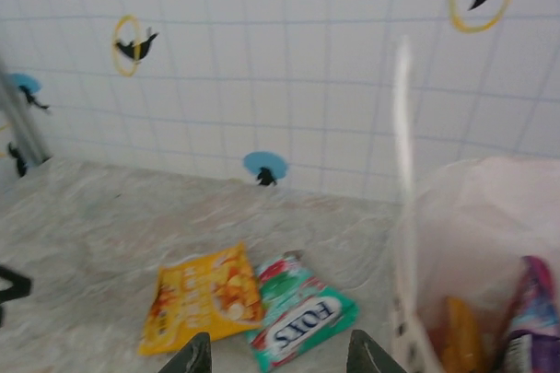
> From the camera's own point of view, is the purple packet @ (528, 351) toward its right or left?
right
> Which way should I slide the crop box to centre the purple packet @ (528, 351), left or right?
right
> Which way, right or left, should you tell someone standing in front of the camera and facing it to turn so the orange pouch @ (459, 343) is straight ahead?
left
